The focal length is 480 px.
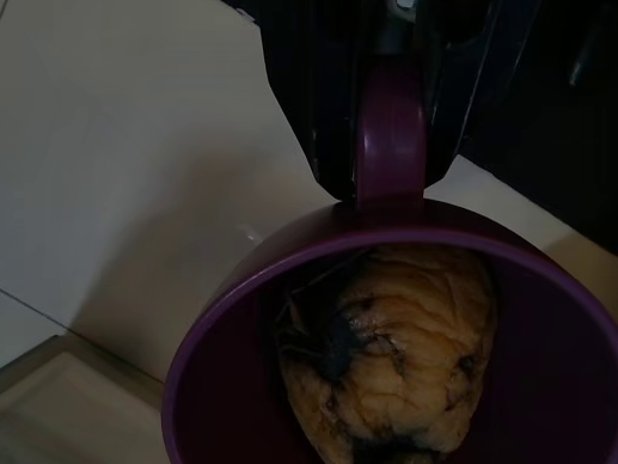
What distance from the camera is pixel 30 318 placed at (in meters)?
0.796

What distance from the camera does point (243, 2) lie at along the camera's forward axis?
0.669 metres

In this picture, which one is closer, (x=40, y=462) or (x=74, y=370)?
(x=40, y=462)

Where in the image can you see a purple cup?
(545, 433)

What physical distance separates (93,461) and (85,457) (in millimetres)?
10

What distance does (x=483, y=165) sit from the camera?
0.703 meters

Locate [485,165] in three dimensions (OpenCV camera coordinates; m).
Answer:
(0.266, -0.099, 0.703)

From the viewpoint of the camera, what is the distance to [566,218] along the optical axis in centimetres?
70.9

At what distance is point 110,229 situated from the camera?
0.753m

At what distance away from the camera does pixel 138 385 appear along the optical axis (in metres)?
0.748

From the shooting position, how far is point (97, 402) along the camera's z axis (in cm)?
64.8

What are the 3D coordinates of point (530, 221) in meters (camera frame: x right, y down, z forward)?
(0.341, -0.016, 0.716)

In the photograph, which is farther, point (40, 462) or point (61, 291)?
point (61, 291)

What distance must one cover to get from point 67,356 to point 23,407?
12.8cm

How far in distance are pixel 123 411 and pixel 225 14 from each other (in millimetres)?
573

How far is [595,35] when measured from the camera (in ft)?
2.073

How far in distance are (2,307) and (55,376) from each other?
9.21 inches
